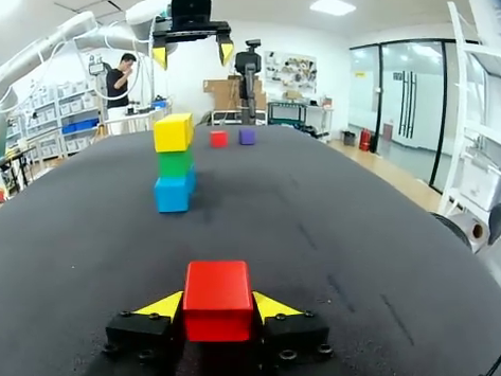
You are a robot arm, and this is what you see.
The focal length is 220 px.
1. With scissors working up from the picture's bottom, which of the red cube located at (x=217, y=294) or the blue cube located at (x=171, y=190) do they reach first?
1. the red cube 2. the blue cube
1.
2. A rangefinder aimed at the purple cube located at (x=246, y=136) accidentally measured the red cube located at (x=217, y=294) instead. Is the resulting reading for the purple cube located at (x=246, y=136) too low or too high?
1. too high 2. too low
2.
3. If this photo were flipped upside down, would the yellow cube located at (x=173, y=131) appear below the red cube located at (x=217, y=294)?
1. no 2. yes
2.
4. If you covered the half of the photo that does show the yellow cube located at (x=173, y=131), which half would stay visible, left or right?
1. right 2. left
1.
